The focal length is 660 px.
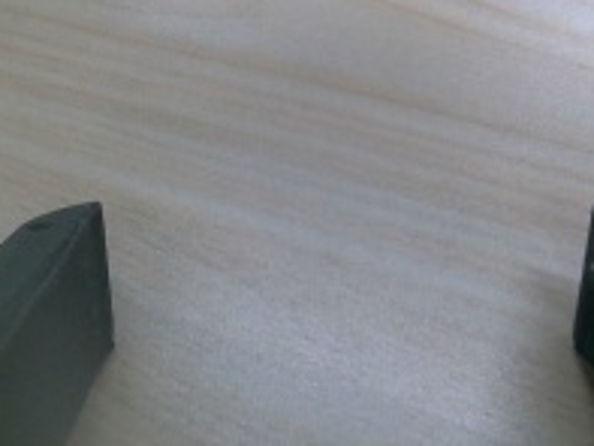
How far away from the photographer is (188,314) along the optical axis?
0.13m

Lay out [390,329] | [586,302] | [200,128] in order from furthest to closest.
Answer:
1. [200,128]
2. [390,329]
3. [586,302]

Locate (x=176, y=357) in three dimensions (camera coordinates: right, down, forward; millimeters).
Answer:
(-23, 25, 122)

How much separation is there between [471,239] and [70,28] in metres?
0.11

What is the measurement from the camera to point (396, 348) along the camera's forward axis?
12.3 cm

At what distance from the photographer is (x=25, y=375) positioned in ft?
0.23

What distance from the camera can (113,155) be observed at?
0.14m

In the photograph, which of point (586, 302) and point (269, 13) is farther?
point (269, 13)

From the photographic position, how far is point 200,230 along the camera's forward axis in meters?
0.13

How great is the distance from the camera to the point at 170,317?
0.13 meters

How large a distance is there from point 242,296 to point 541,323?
0.186ft

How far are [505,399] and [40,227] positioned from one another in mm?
84

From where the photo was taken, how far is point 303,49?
154 millimetres

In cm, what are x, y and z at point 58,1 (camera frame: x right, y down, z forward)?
(-6.0, -5.6, 16.2)

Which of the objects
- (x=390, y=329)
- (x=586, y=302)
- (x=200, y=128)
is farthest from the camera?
(x=200, y=128)

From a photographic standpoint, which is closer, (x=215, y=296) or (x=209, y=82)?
(x=215, y=296)

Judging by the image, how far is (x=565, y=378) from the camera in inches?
4.73

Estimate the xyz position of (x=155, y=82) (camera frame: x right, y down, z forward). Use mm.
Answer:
(-33, -33, 150)

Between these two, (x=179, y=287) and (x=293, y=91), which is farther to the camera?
(x=293, y=91)

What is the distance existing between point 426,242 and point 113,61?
8.4 cm

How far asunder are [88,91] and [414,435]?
102mm

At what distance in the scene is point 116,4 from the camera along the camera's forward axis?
16.2 cm

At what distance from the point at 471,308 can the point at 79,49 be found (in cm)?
10.7
